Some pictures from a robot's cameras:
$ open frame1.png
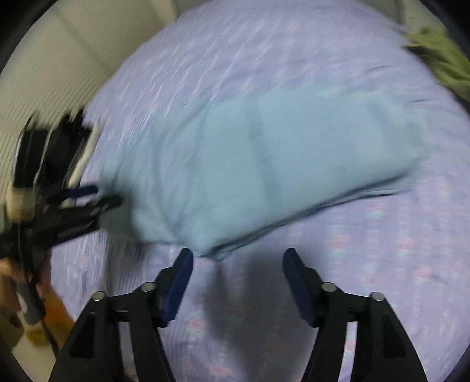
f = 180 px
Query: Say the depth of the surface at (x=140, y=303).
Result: The surface at (x=140, y=303) has a depth from the camera of 0.060 metres.
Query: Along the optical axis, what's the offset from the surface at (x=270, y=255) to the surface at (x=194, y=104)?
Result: Depth-wise, the surface at (x=194, y=104) exceeds the surface at (x=270, y=255) by 0.090 metres.
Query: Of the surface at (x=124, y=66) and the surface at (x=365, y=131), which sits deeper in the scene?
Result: Comparing how far the surface at (x=124, y=66) and the surface at (x=365, y=131) are from the camera, the farther is the surface at (x=124, y=66).
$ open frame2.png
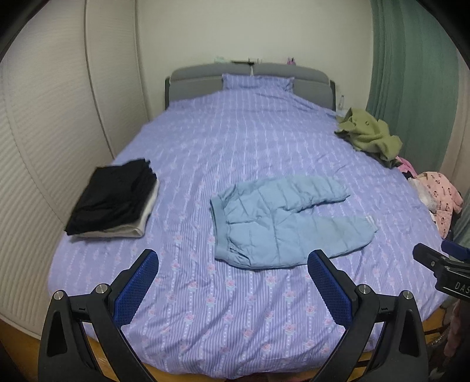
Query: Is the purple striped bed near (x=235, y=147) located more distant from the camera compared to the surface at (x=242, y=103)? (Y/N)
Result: N
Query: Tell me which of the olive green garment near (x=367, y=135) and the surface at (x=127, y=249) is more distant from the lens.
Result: Between the olive green garment near (x=367, y=135) and the surface at (x=127, y=249), the greater distance from the camera belongs to the olive green garment near (x=367, y=135).
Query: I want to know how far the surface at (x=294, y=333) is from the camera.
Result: The depth of the surface at (x=294, y=333) is 0.304 metres.
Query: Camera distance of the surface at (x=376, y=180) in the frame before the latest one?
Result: The range from the camera to the surface at (x=376, y=180) in the frame before the latest one is 0.157 metres.
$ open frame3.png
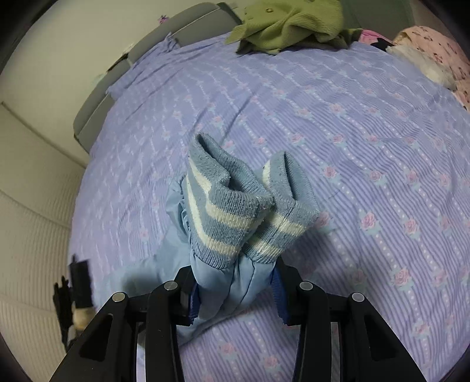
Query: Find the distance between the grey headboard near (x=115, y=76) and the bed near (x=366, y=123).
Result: A string stretched from the grey headboard near (x=115, y=76) to the bed near (x=366, y=123) would measure 1.734 metres.
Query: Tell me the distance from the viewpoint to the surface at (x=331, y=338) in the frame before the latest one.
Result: Looking through the camera, the surface at (x=331, y=338) in the frame before the latest one is about 0.277 metres away.
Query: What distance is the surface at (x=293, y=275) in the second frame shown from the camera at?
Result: Relative to the camera, the surface at (x=293, y=275) in the second frame shown sits at a depth of 0.398 metres.
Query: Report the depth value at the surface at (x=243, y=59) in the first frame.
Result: The surface at (x=243, y=59) in the first frame is at a depth of 0.282 metres.
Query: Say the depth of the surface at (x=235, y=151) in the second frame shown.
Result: The picture puts the surface at (x=235, y=151) in the second frame shown at a depth of 0.787 metres.
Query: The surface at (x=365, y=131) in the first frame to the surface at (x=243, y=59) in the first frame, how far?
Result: Going straight from the surface at (x=365, y=131) in the first frame to the surface at (x=243, y=59) in the first frame covers 0.277 metres.
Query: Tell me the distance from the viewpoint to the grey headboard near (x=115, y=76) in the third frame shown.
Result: The grey headboard near (x=115, y=76) in the third frame shown sits 0.984 metres from the camera.
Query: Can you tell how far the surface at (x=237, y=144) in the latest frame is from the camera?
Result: The estimated depth of the surface at (x=237, y=144) in the latest frame from the camera is 0.315 metres.
